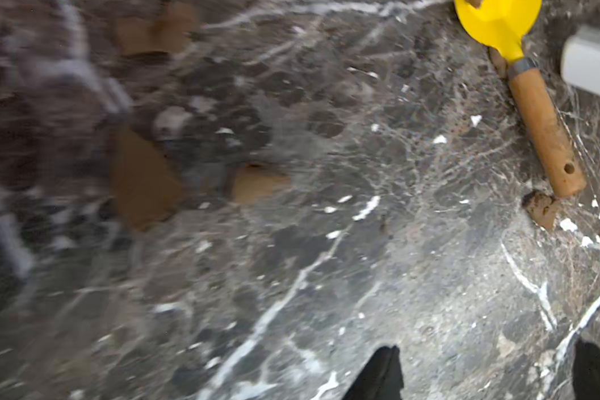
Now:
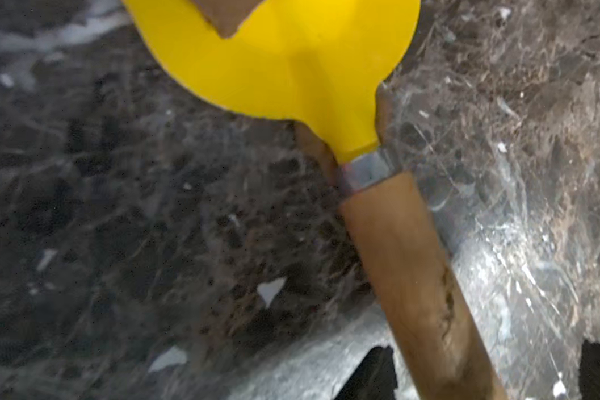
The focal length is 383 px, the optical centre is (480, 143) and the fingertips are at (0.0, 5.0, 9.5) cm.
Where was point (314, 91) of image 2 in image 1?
[501, 34]
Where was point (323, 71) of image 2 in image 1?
[505, 26]
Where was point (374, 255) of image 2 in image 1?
[528, 97]
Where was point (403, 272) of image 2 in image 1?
[540, 103]
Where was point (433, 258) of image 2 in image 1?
[550, 103]
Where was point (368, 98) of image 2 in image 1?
[519, 39]
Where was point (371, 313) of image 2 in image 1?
[512, 140]
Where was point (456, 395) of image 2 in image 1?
[561, 153]
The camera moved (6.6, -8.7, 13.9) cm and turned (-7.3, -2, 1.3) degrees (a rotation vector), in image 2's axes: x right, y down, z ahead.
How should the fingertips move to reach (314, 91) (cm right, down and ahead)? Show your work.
Match in image 1: (501, 34)
Lens distortion: small
Corrected for the turn = (501, 34) rotated by (7.3, 2, -1.3) degrees = (513, -22)
Shift in x = 513 - 314 = 199 px
Pixels from centre = 513 - 480 = 33 px
Depth = (focal length × move right - pixels from centre × move ahead) / shift = (383 × 6.6 - 33 × 13.9) / 199 = (2527.8 - 458.7) / 199 = 2069.1 / 199 = 10.4 cm
Right of the camera = (x - centre x) × depth / focal length = (314 - 480) × 10.4 / 383 = -4.5 cm
Down from the camera = (y - centre y) × depth / focal length = (91 - 143) × 10.4 / 383 = -1.4 cm
From the fingertips = (right, down, depth) - fingertips = (-4.5, -1.4, 10.4) - (0.0, 5.0, 9.5) = (-4.5, -6.4, 0.9) cm
Between the fingers? no
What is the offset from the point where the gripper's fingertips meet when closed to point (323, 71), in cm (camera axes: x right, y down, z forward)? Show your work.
Match in image 1: (505, 26)
Lens distortion: small
Corrected for the turn = (505, 26) rotated by (7.3, 2, -1.3) degrees = (517, -31)
Shift in x = 517 - 323 = 194 px
Pixels from centre = 517 - 480 = 37 px
Depth = (focal length × move right - pixels from centre × move ahead) / shift = (383 × 6.6 - 37 × 13.9) / 194 = (2527.8 - 514.3) / 194 = 2013.5 / 194 = 10.4 cm
Right of the camera ≈ -4.3 cm
Down from the camera ≈ -1.8 cm
From the fingertips = (right, down, depth) - fingertips = (-4.3, -1.8, 10.4) - (0.0, 5.0, 9.5) = (-4.3, -6.8, 0.9) cm
Between the fingers? no
